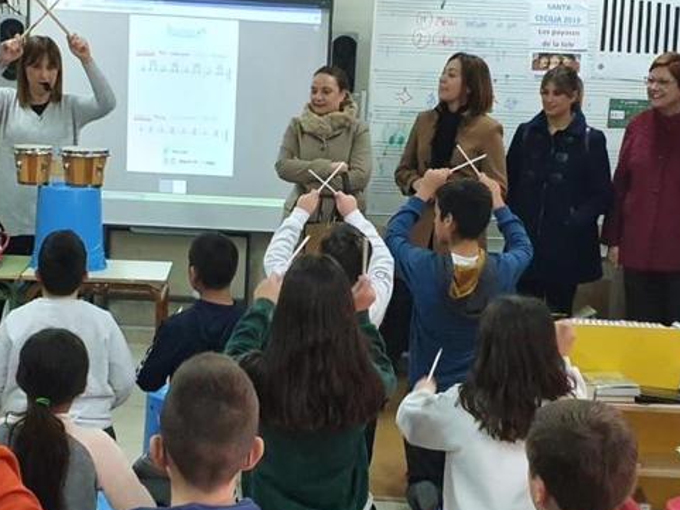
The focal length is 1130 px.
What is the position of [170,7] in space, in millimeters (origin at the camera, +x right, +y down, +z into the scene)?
(-878, -1280, 5799)

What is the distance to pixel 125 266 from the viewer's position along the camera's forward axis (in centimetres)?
436

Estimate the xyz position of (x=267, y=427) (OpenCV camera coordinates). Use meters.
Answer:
(-0.14, 0.35, 2.26)

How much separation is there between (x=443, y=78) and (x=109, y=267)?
1580 mm

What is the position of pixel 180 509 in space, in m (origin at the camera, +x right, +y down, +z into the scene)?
(-0.21, 0.33, 1.47)

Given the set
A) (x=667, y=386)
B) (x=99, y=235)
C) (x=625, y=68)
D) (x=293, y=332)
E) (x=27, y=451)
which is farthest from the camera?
(x=625, y=68)

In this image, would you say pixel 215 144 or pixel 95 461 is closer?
pixel 95 461

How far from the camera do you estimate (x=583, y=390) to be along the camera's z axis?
2.59 metres

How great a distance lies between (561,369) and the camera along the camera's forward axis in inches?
94.8

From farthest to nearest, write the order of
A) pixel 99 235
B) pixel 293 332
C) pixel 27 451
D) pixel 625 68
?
1. pixel 625 68
2. pixel 99 235
3. pixel 293 332
4. pixel 27 451

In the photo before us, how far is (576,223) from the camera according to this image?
473 centimetres

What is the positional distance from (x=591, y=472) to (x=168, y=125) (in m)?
4.60

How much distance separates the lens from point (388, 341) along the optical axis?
18.0 ft

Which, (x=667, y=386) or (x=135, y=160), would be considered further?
(x=135, y=160)

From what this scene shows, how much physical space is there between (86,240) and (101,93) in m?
0.72

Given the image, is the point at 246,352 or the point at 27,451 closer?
the point at 27,451

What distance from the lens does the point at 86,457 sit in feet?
6.59

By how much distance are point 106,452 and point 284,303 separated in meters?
0.47

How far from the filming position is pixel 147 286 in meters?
4.10

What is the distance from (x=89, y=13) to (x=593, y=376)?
3464 mm

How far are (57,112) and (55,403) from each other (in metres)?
2.66

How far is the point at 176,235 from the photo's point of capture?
20.1ft

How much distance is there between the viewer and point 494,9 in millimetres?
5667
